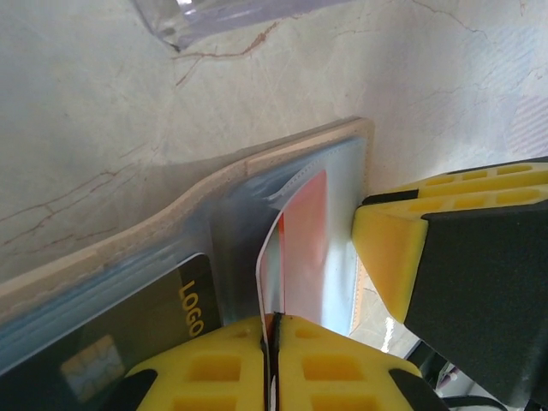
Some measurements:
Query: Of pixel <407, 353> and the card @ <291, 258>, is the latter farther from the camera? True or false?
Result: false
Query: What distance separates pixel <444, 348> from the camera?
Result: 9.9 centimetres
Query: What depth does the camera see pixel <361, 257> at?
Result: 12.5 centimetres
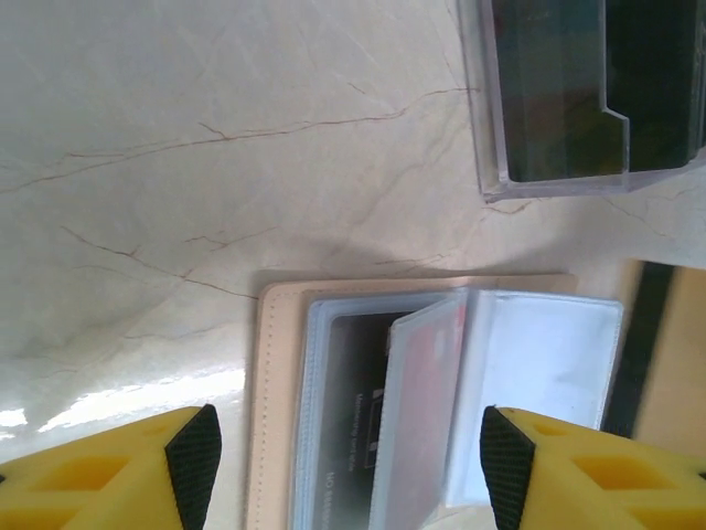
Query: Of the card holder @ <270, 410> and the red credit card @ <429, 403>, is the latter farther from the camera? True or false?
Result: true
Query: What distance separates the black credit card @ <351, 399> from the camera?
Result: 14.7 centimetres
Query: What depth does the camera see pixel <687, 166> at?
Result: 13.4 centimetres
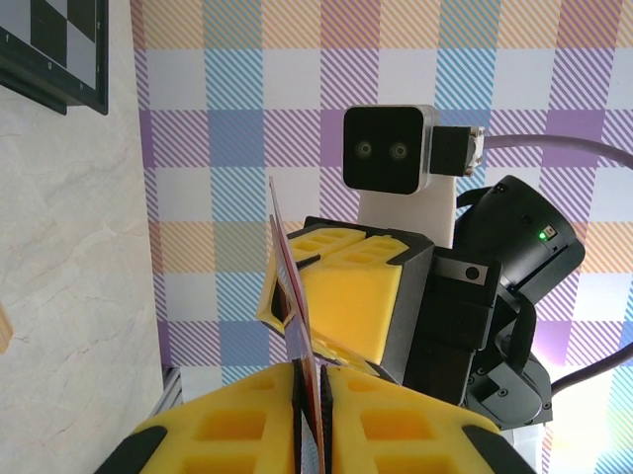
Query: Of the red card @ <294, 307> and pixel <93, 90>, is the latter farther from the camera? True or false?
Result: true
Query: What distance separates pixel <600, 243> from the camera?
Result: 63.3 centimetres
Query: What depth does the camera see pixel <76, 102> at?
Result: 33.3 centimetres
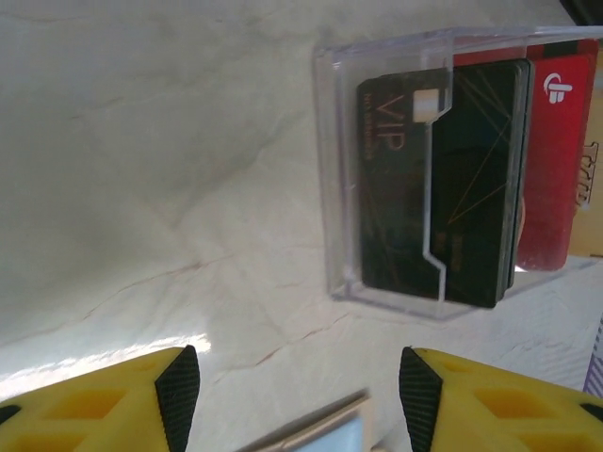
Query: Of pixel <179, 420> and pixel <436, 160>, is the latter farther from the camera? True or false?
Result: true
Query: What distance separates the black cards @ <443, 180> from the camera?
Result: 13.4 centimetres
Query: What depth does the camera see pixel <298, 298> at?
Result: 15.8 centimetres
